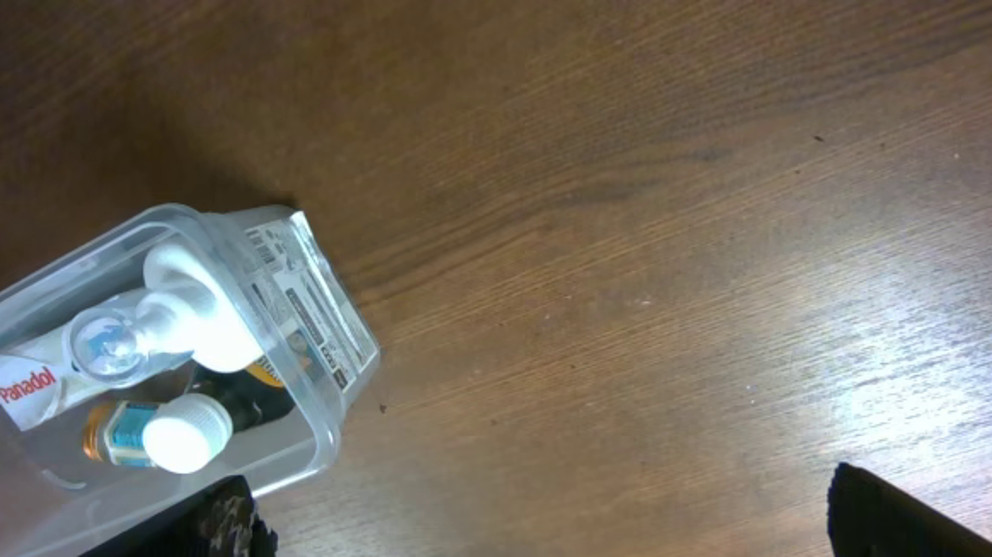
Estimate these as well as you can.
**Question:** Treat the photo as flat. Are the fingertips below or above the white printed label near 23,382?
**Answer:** below

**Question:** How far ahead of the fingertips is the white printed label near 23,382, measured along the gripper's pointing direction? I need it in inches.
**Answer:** approximately 8.2 inches

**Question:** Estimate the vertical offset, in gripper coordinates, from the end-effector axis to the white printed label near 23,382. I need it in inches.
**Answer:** down: 4.3 inches

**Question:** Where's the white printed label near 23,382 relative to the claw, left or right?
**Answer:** left

